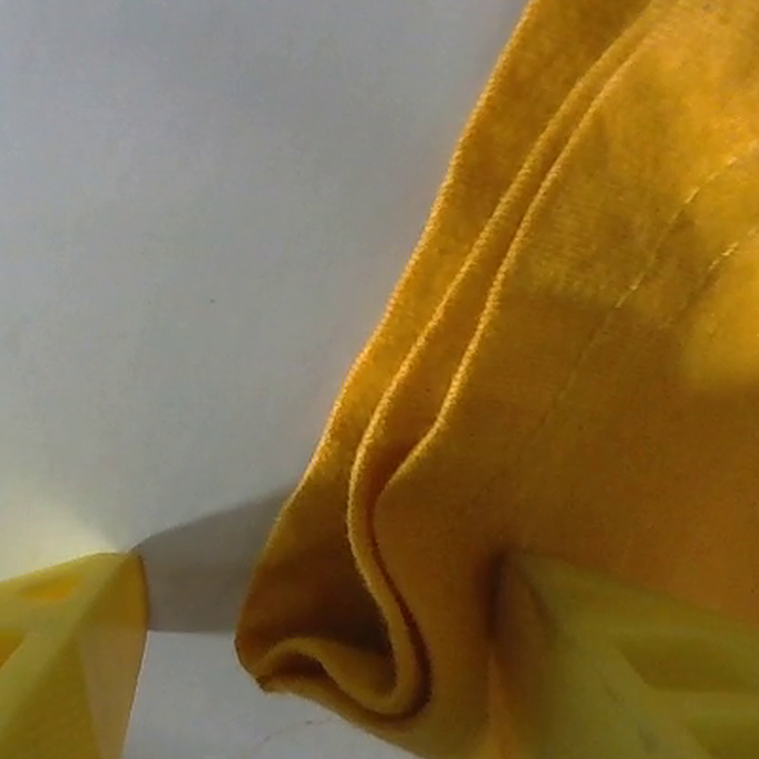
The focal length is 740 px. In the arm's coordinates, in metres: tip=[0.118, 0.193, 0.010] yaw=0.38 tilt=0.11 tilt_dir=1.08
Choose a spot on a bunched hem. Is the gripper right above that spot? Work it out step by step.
Bunched hem: at (359, 624)
Spot straight below the gripper: (318, 586)
Error right in the picture: about 0.004 m
Error up in the picture: about 0.000 m
Picture right, in the arm's axes = (cos(yaw), sin(yaw)) = (cos(0.38), sin(0.38)) = (0.929, 0.371)
Picture up, in the arm's axes = (-sin(yaw), cos(yaw)) = (-0.371, 0.929)
Move = error right * picture right + error up * picture up = 0.004 * (0.929, 0.371) + 0.000 * (-0.371, 0.929) = (0.004, 0.001) m
New position = tip + move = (0.118, 0.193) + (0.004, 0.001) = (0.122, 0.194) m
Length of the move = sqrt(0.004^2 + 0.001^2) = 0.004 m
Lined up (within 0.02 m)? 0.004 < 0.02, so yes
